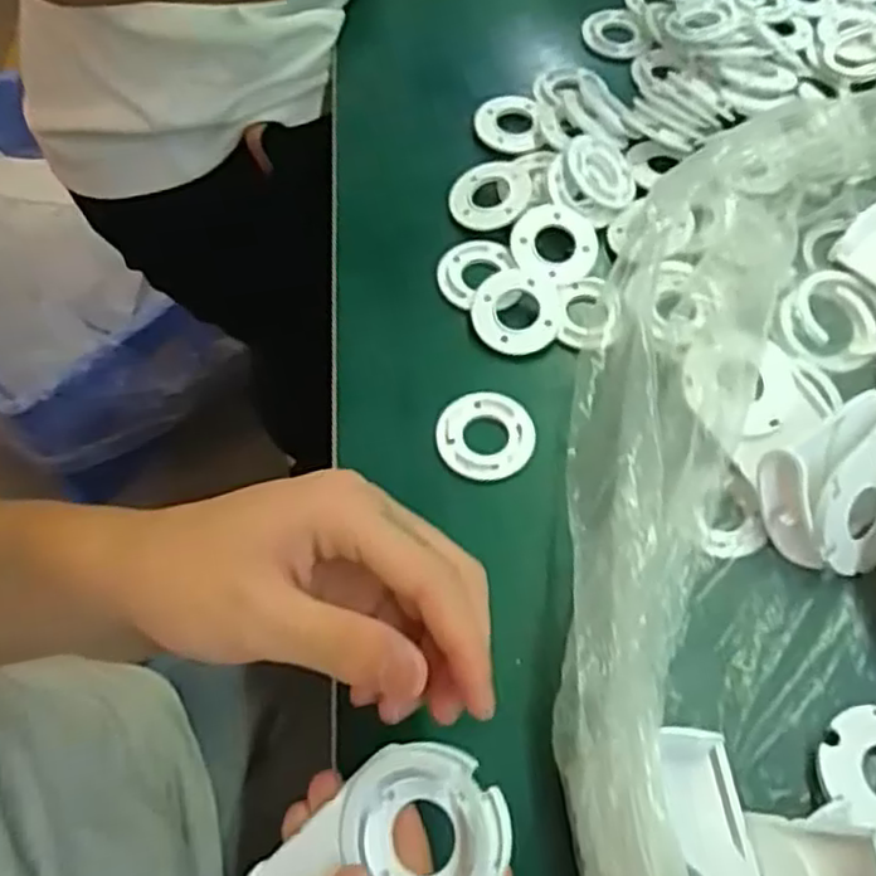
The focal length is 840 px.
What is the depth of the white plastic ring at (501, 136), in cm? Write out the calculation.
Endpoints: (473, 124), (539, 125)
Real span ≈ 3.8 cm
Span in the image = sqrt((539 - 473)^2 + (125 - 124)^2) = 66 px
Depth = focal length * real span / span in the image = 840 * 3.8 / 66 = 48.4 cm
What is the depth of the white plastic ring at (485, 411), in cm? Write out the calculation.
Endpoints: (434, 436), (536, 436)
Real span ≈ 4.7 cm
Span in the image = 536 - 434 = 102 px
Depth = focal length * real span / span in the image = 840 * 4.7 / 102 = 38.7 cm
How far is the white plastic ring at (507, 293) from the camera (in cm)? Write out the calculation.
Endpoints: (469, 309), (561, 309)
Real span ≈ 4.5 cm
Span in the image = 561 - 469 = 92 px
Depth = focal length * real span / span in the image = 840 * 4.5 / 92 = 41.1 cm
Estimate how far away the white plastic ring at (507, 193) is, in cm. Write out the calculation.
Endpoints: (448, 196), (532, 196)
Real span ≈ 4.5 cm
Span in the image = 532 - 448 = 84 px
Depth = focal length * real span / span in the image = 840 * 4.5 / 84 = 45.0 cm
